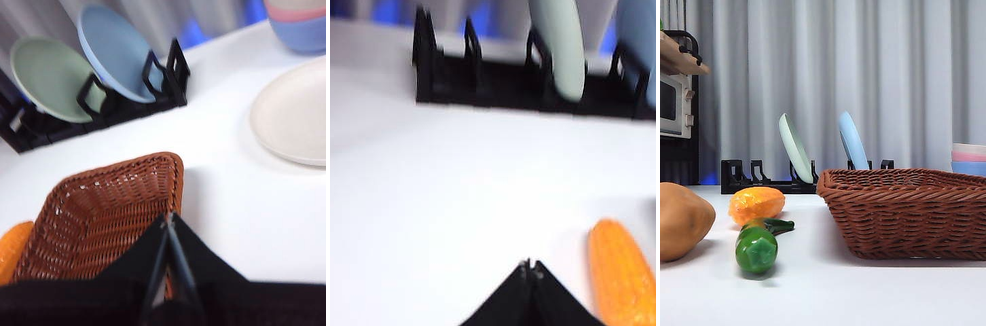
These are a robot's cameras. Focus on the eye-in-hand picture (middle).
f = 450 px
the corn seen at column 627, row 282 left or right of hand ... right
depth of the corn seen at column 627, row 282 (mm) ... 352
